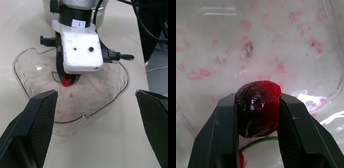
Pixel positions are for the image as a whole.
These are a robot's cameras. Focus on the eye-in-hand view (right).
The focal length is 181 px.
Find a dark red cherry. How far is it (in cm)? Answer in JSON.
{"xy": [257, 108], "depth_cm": 8.1}
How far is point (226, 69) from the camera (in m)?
0.104
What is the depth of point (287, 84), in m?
0.111
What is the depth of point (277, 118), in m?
0.085
